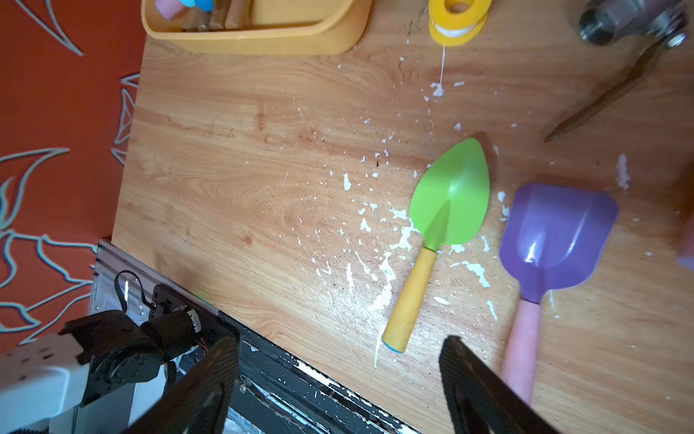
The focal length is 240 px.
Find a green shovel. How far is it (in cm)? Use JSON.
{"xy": [449, 202], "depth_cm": 25.9}
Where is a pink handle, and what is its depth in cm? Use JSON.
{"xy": [519, 365], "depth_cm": 21.6}
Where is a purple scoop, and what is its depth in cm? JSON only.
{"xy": [560, 219], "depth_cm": 21.7}
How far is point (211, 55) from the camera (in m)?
0.411
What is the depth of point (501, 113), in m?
0.247
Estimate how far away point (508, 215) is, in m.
0.242
